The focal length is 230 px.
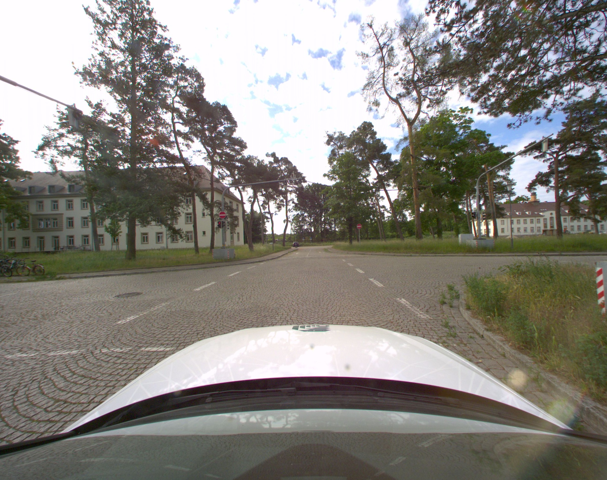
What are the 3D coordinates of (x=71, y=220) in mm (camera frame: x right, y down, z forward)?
(-46316, -3520, 44441)

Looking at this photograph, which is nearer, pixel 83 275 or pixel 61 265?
pixel 83 275

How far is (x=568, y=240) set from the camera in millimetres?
17343

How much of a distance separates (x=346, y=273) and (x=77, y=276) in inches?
587

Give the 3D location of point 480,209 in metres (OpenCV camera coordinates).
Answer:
(14.78, -2.43, 19.46)

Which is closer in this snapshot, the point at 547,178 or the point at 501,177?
the point at 547,178

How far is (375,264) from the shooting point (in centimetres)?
1312

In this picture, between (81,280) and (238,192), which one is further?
(238,192)

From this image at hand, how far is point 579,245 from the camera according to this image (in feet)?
55.5

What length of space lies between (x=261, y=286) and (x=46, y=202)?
6226 centimetres

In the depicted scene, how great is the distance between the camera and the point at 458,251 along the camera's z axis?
767 inches

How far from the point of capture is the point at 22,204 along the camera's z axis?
4124 centimetres

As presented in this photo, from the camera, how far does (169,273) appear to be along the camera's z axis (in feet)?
42.7

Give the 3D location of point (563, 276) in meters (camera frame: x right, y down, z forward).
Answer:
(4.13, 0.60, 3.66)

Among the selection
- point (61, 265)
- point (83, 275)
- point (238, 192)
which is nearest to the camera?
point (83, 275)

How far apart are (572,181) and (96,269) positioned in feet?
136

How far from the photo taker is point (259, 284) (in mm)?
8260

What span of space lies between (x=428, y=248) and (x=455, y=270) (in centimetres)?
1211

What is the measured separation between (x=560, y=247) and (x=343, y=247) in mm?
21069

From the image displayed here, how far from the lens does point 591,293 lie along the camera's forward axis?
3029 millimetres

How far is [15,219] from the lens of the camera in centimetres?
3913

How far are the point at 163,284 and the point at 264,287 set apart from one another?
4534 millimetres

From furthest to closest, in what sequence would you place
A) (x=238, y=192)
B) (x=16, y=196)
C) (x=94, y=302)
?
1. (x=16, y=196)
2. (x=238, y=192)
3. (x=94, y=302)
